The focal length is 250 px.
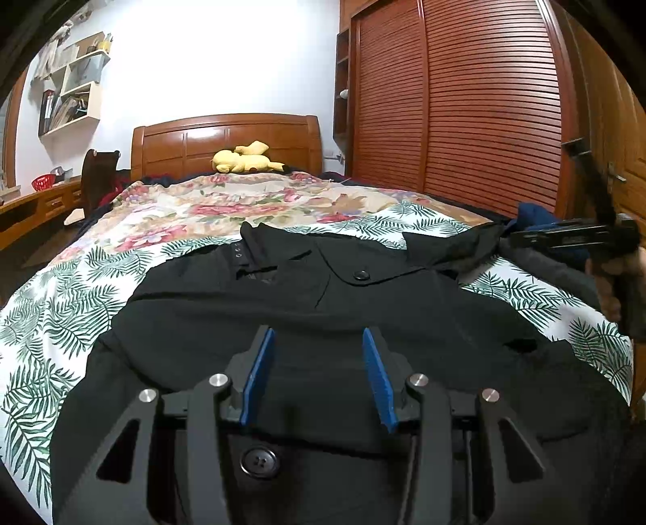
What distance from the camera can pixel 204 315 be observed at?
0.789 ft

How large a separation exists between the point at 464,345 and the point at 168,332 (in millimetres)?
287

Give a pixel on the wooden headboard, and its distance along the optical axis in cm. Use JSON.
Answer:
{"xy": [226, 137], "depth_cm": 151.1}

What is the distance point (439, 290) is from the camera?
0.981 feet

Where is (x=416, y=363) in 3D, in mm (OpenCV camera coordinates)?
(85, 83, 197)

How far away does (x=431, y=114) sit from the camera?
91.0cm

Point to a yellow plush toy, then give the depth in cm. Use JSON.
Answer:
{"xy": [242, 160], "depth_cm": 145.2}

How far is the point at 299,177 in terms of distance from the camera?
1.549m

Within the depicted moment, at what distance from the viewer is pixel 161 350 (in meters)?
0.178

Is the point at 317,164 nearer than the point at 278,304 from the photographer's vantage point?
No

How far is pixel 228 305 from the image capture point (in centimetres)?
27.4

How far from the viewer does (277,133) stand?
1.658m

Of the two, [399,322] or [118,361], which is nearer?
[118,361]

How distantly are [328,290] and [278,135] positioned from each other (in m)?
1.715

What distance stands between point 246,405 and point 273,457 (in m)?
0.083

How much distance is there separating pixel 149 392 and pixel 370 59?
1849 millimetres

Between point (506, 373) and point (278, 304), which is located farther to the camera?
point (278, 304)

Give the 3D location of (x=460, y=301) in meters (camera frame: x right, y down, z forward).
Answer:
(0.175, 0.040, 0.276)

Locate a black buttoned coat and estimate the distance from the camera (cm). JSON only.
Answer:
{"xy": [323, 291], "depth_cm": 32.8}

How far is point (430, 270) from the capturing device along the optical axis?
0.344 metres
